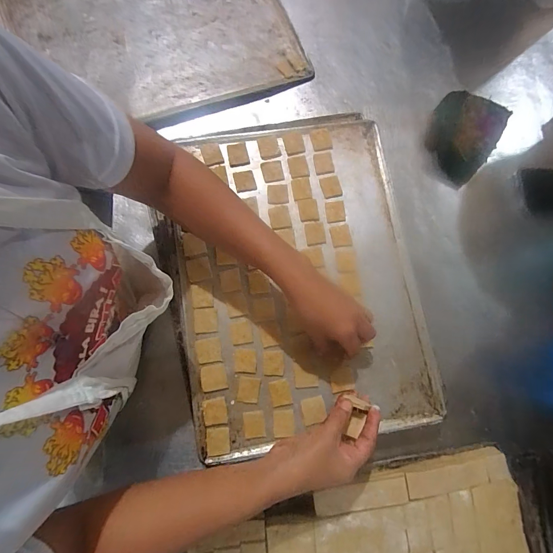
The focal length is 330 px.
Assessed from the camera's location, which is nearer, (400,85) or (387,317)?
(387,317)

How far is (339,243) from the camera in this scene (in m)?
0.485

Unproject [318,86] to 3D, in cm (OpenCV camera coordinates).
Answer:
(7.3, -32.9, 56.9)

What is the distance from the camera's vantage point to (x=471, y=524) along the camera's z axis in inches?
16.54

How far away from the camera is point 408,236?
0.515 meters

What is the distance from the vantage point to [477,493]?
42.7cm

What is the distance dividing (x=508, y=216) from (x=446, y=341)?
24.5cm

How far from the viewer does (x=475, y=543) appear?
41.7cm

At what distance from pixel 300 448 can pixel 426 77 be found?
2.063 ft

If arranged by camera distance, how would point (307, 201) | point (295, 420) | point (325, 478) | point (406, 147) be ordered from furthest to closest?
point (406, 147) → point (307, 201) → point (295, 420) → point (325, 478)

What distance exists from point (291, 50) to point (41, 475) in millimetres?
864

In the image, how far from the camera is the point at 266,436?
1.386 feet

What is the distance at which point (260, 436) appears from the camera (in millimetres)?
423

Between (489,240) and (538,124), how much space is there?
0.243m

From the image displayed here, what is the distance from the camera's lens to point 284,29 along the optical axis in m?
0.572

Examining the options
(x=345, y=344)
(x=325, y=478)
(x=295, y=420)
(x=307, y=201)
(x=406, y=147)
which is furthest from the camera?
(x=406, y=147)

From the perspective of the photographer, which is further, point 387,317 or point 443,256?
point 443,256

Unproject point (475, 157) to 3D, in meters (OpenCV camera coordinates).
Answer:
(0.319, -0.191, 0.526)

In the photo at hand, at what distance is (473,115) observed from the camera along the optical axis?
538 millimetres

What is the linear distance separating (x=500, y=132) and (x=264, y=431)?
22.97 inches

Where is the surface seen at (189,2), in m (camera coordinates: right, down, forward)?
(-0.153, -0.480, 0.574)

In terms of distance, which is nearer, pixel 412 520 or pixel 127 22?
pixel 412 520

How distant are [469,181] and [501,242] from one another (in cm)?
11.3
